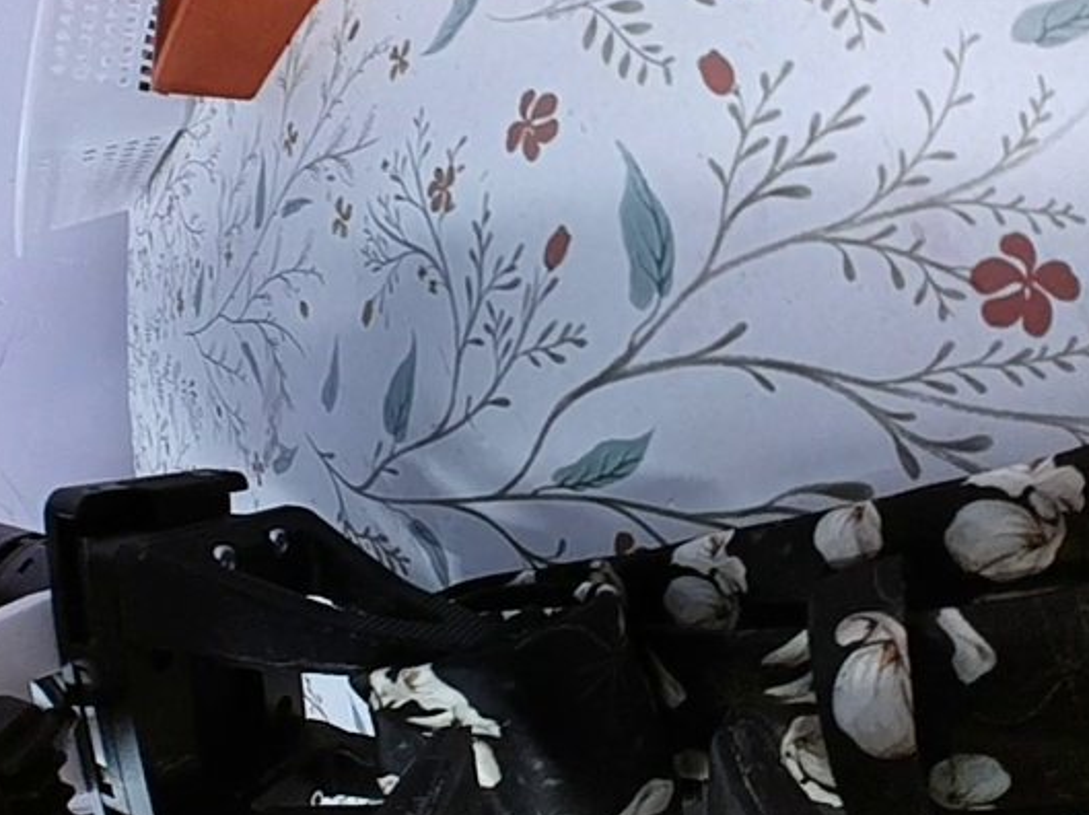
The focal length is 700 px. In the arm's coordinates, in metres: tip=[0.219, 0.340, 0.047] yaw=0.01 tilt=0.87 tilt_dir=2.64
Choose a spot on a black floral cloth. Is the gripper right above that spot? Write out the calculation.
Black floral cloth: at (985, 665)
Going straight down, the gripper lands at: (650, 723)
Offset right in the image ~ 0.047 m
Offset up in the image ~ 0.019 m
Image right, in the arm's axes = (cos(yaw), sin(yaw)) = (cos(0.01), sin(0.01)) = (1.000, 0.010)
Image up, in the arm's axes = (-sin(yaw), cos(yaw)) = (-0.010, 1.000)
Move = offset right * image right + offset up * image up = 0.047 * (1.000, 0.010) + 0.019 * (-0.010, 1.000) = (0.047, 0.019) m
Goal = tip + move = (0.219, 0.340) + (0.047, 0.019) = (0.266, 0.359) m
Length of the move = sqrt(0.047**2 + 0.019**2) = 0.051 m
Lined up (within 0.02 m)? 0.051 >= 0.02, so no
